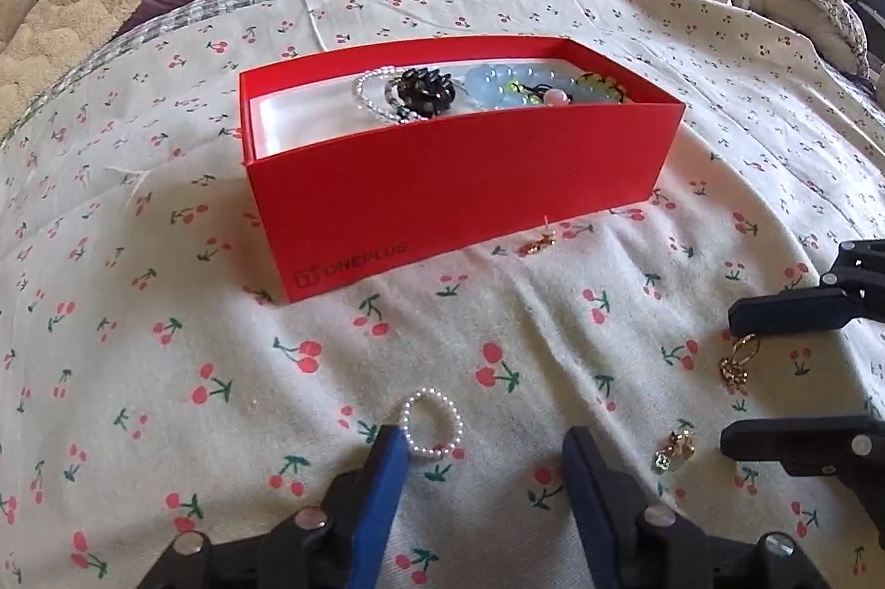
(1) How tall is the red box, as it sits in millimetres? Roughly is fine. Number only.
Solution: 50
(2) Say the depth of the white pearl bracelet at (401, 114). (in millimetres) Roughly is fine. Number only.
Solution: 139
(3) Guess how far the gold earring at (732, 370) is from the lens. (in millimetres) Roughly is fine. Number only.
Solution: 146
